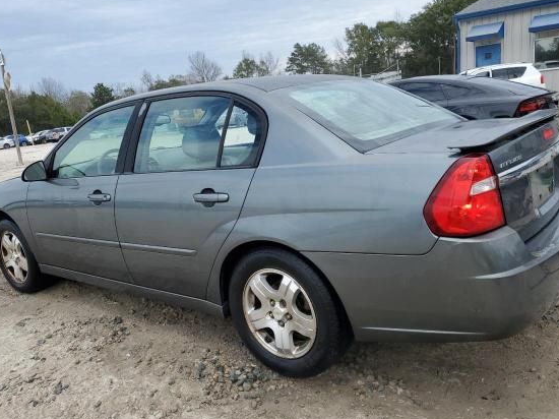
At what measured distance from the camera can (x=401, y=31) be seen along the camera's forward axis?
156 feet

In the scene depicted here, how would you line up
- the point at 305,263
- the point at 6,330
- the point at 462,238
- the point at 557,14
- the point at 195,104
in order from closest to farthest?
the point at 462,238 → the point at 305,263 → the point at 195,104 → the point at 6,330 → the point at 557,14

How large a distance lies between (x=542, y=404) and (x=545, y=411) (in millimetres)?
54

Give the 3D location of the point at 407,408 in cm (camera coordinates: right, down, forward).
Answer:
(60, 94, 254)

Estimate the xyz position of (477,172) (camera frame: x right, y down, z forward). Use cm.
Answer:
(79, -15, 218)

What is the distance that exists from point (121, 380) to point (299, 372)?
1032 mm

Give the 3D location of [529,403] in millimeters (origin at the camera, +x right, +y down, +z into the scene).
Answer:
(1142, 887, 2480)

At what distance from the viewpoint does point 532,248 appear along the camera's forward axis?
7.53 feet

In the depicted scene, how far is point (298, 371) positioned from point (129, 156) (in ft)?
5.64

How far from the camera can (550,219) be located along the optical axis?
2582 millimetres

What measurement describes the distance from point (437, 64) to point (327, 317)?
43421 mm

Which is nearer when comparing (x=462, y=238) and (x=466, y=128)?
(x=462, y=238)

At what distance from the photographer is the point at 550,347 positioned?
115 inches

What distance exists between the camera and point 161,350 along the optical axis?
3.32 m

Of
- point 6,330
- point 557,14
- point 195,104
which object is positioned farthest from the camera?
point 557,14

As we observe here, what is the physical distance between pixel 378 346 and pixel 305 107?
1431 mm

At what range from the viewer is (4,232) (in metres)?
4.48

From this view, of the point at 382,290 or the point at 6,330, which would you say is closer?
the point at 382,290

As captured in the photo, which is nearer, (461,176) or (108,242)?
(461,176)

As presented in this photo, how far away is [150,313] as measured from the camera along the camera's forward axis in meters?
3.90

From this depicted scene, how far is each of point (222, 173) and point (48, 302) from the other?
7.56 feet

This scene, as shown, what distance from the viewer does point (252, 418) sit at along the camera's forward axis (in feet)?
8.40

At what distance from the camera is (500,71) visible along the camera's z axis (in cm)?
1575
